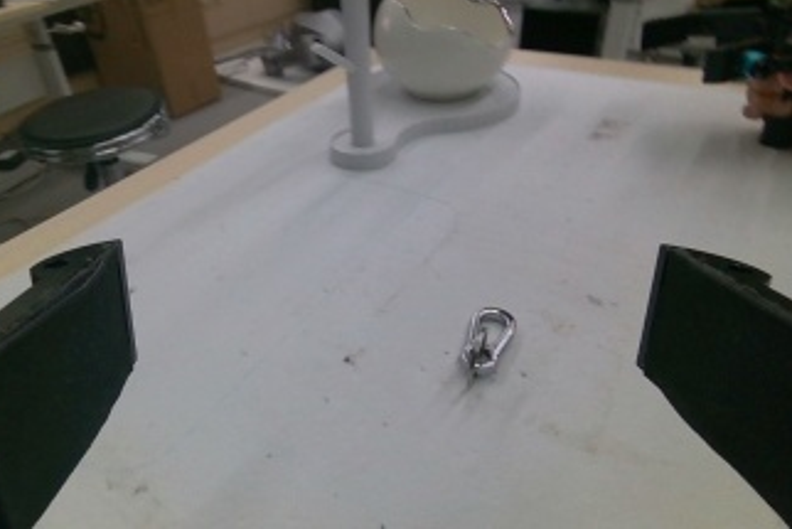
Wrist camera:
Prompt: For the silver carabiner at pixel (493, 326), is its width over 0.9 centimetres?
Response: yes

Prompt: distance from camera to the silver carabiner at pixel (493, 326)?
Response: 29.2 centimetres

